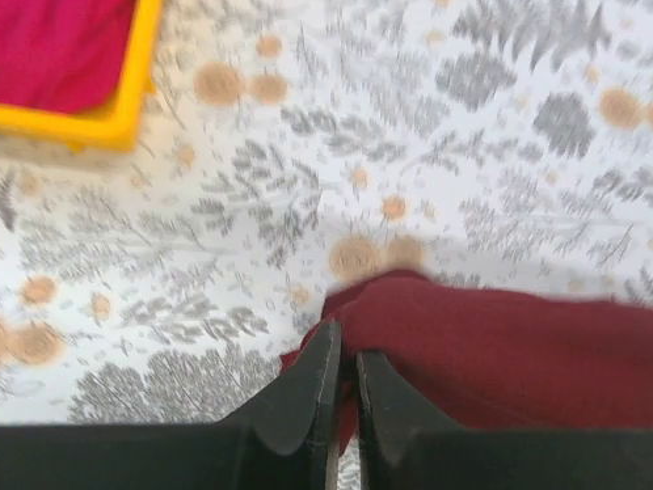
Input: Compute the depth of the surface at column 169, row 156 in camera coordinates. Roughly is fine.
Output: 41 cm, roughly.
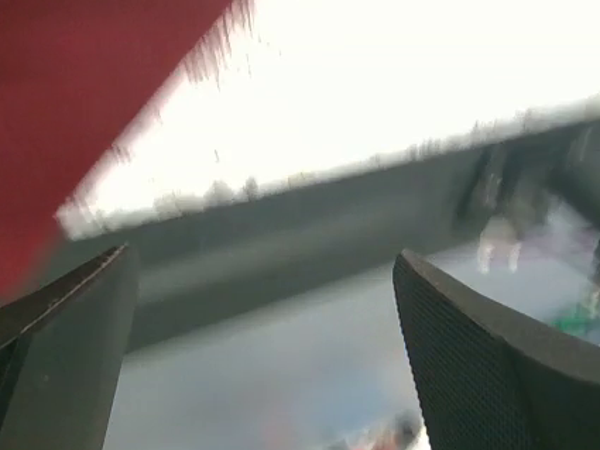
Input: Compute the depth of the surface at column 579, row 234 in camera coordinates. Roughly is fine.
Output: 40 cm, roughly.
